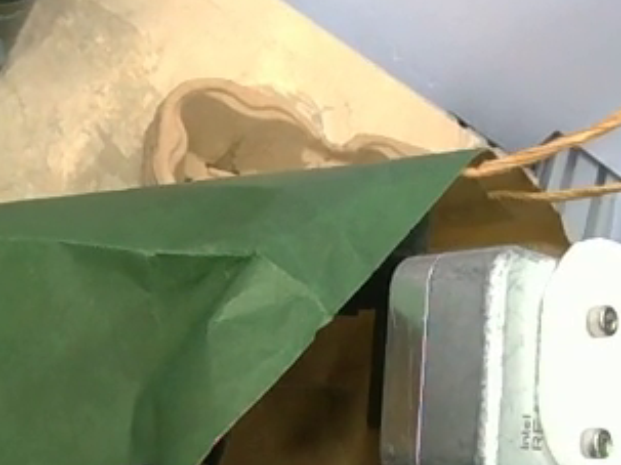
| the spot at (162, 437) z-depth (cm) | 13.4 |
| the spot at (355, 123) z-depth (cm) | 66.4 |
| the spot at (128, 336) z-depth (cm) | 14.6 |
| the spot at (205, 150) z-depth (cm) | 53.4 |
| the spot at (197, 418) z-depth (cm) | 12.9 |
